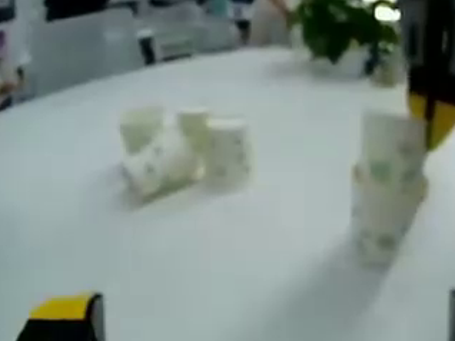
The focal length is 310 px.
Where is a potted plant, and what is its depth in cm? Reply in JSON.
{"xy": [344, 35], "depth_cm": 82.4}
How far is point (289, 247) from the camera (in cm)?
30.3
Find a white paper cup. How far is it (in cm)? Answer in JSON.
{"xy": [163, 168], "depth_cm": 35.7}
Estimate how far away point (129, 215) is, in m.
0.339
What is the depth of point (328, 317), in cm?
22.9
